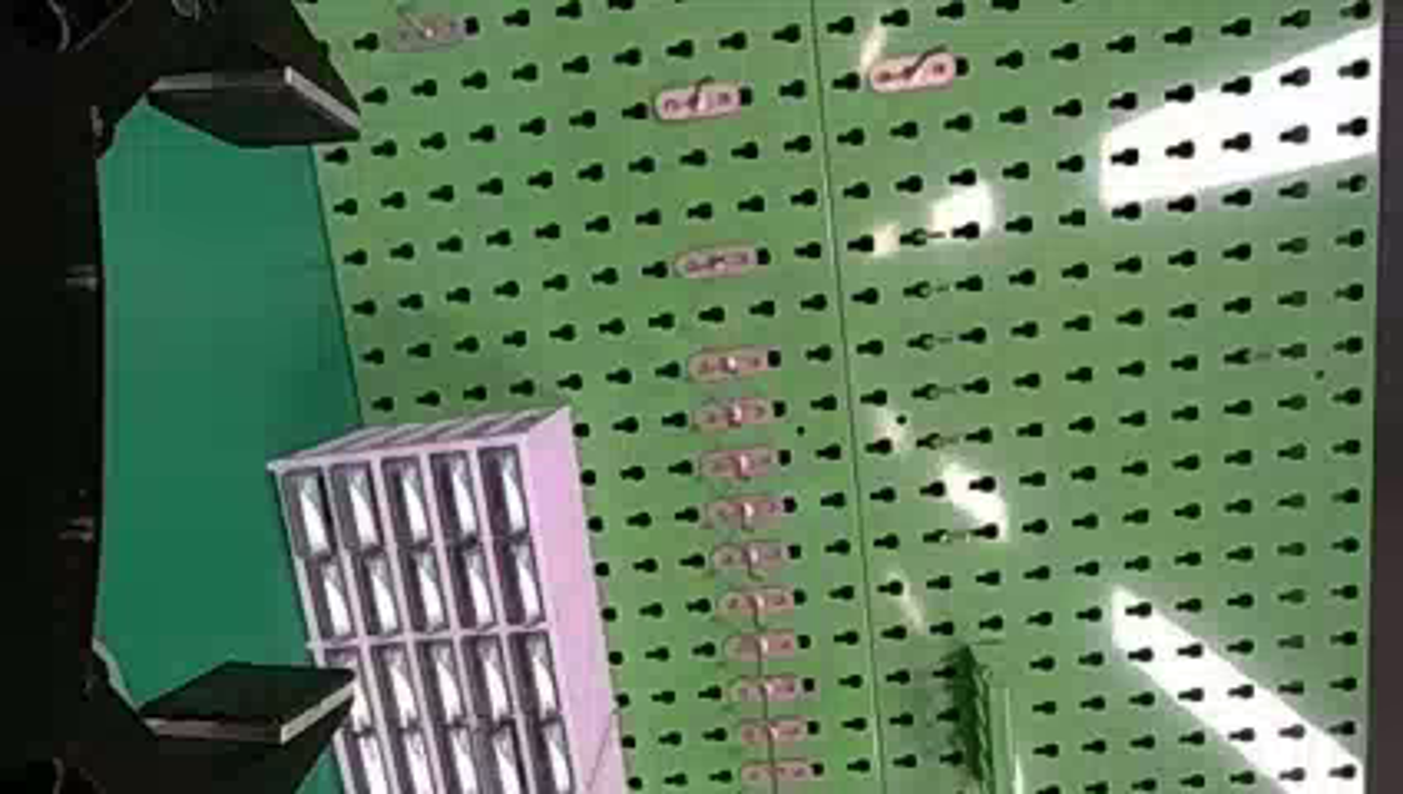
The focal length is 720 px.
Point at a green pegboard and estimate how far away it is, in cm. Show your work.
Location: (1060, 296)
Opposite edges: (365, 397), (1368, 397)
Apparent size = 1368 − 365 = 1003 px
Actual size ≈ 99.5 cm
Distance from the camera = focal length × actual size / apparent size = 720 × 99.5 / 1003 = 71.4 cm
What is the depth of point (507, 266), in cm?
70.7
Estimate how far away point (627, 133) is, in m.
0.68
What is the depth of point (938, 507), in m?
0.72
